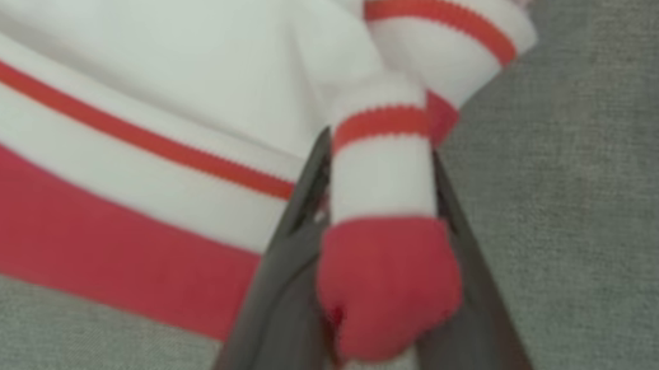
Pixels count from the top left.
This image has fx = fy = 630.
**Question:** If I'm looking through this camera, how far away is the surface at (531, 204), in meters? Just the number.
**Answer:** 0.154

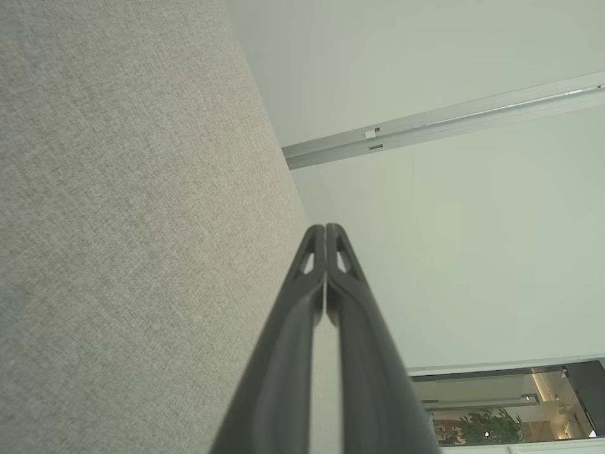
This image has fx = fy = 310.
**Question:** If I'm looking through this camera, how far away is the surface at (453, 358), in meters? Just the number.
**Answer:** 1.166

